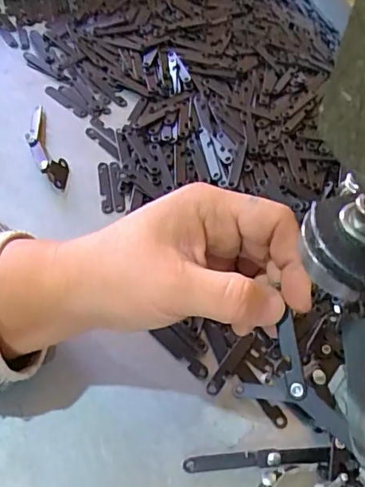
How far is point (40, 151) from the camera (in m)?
0.42
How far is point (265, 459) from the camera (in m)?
0.29
